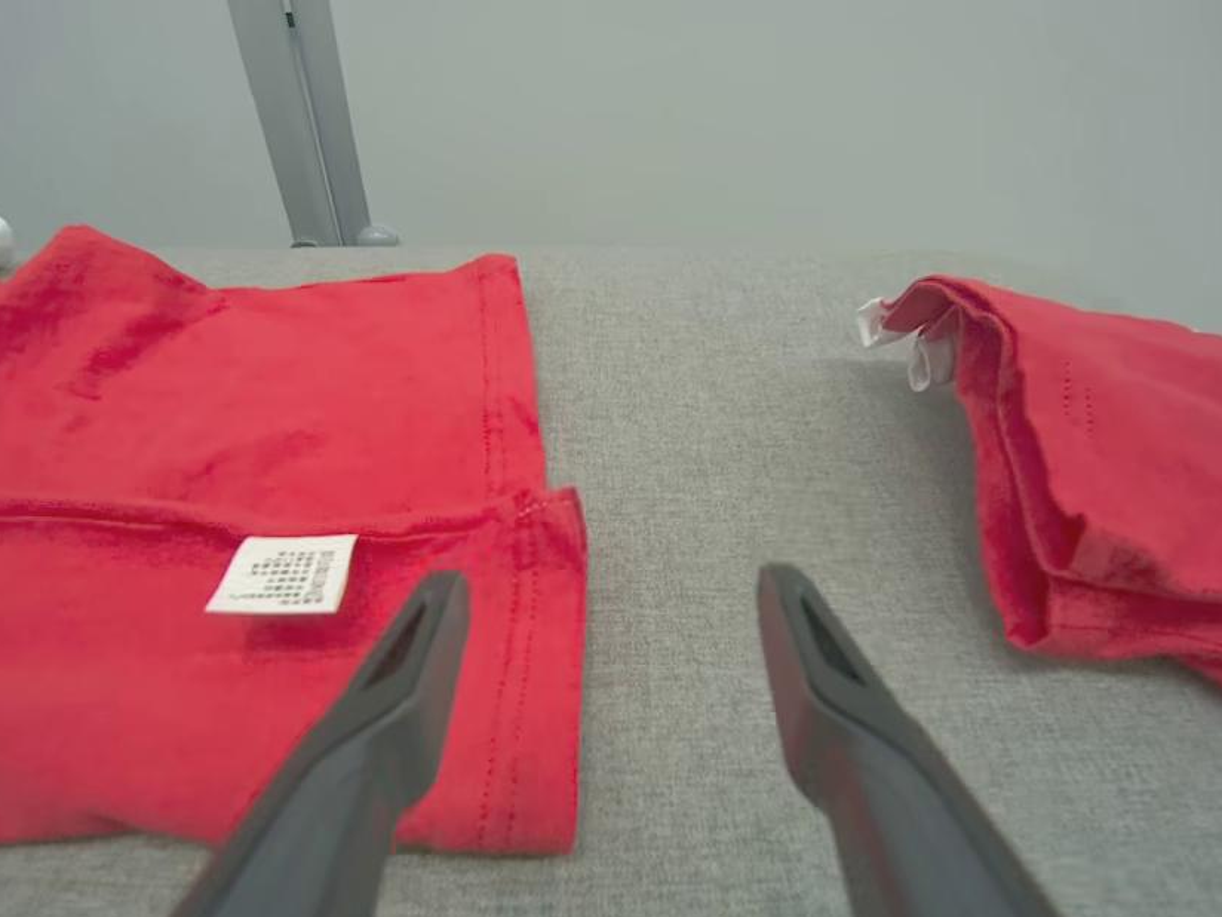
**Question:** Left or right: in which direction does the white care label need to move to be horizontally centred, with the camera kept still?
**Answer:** right

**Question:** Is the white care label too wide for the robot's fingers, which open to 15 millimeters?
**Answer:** yes

